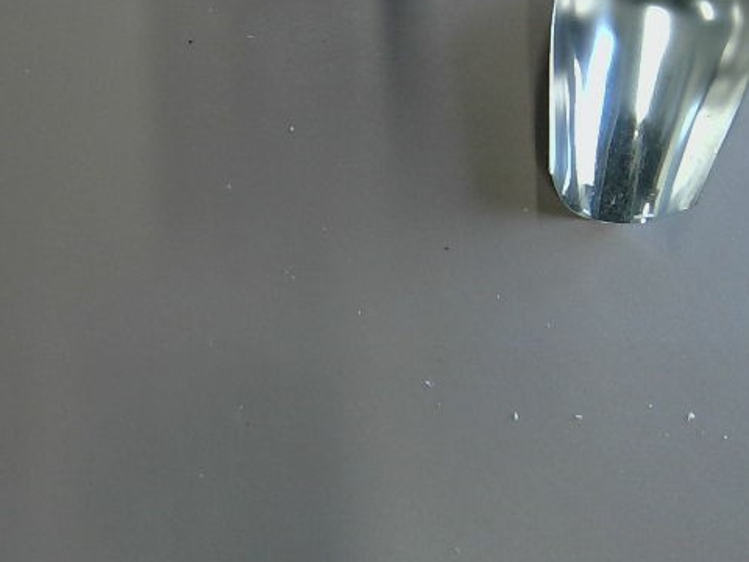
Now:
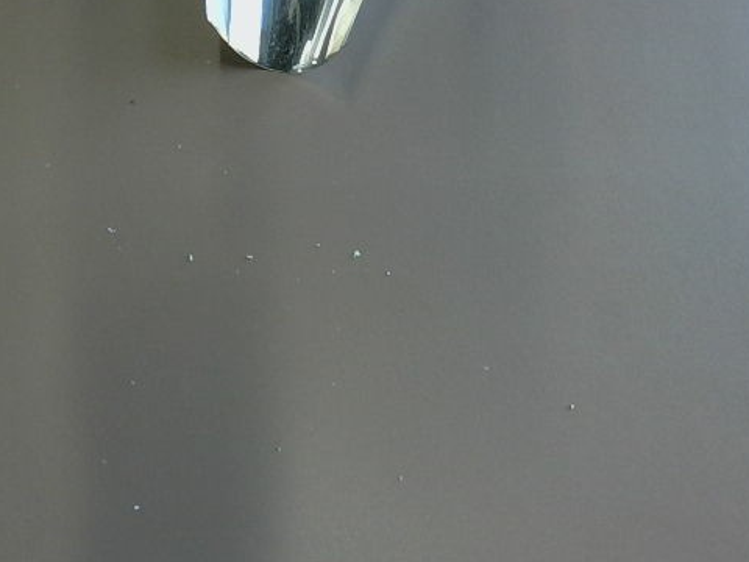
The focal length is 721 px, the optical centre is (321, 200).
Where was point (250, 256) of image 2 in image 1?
[578, 416]
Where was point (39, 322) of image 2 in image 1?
[353, 480]
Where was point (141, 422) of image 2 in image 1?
out of view
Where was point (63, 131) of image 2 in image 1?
[374, 276]
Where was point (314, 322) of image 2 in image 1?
[650, 488]
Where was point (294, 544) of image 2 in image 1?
out of view
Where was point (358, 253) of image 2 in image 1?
[692, 416]
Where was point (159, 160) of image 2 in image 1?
[478, 309]
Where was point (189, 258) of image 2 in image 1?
[513, 415]
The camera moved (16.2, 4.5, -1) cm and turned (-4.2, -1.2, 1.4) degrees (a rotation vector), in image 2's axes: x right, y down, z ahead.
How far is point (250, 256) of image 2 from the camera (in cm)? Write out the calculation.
Same point in image 1: (578, 416)
Lens distortion: small
With the camera's turn undone = (578, 416) rotated by (4.2, 1.2, -1.4) degrees = (595, 355)
Shift in x = 595 − 250 = 345 px
Pixels from centre = 595 − 321 = 274 px
Depth = (focal length × move right − pixels from centre × move ahead) ÷ shift = (721 × 16.2 − 274 × (-1)) ÷ 345 = (11680.2 − (-274)) ÷ 345 = 11954.2 ÷ 345 = 34.6 cm
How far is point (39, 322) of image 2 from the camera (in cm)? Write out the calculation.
Same point in image 1: (353, 480)
Lens distortion: small
With the camera's turn undone = (353, 480) rotated by (4.2, 1.2, -1.4) degrees = (373, 420)
Shift in x = 373 − 39 = 334 px
Pixels from centre = 373 − 321 = 52 px
Depth = (focal length × move right − pixels from centre × move ahead) ÷ shift = (721 × 16.2 − 52 × (-1)) ÷ 334 = (11680.2 − (-52)) ÷ 334 = 11732.2 ÷ 334 = 35.1 cm
